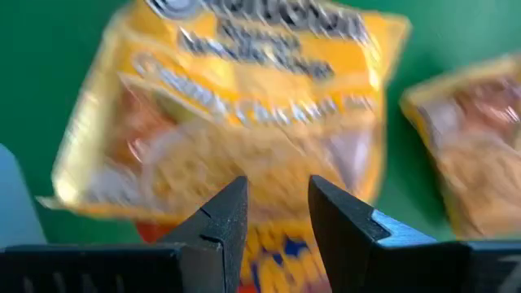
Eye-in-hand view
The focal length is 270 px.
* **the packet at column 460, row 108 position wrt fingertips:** 4.3in right, 0.9in up, 2.3in forward
